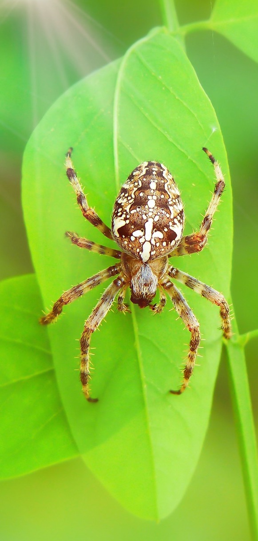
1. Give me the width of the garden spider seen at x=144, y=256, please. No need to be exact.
Around 16 mm.
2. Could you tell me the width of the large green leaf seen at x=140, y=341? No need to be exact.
Around 18 mm.
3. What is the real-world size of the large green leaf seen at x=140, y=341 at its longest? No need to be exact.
Around 44 mm.
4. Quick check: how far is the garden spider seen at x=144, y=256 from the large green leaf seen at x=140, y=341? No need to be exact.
Around 8 mm.
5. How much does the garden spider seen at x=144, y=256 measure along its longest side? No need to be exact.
Around 24 mm.
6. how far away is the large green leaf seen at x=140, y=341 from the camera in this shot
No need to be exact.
Around 55 mm.
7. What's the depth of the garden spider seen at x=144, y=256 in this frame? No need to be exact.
Around 55 mm.
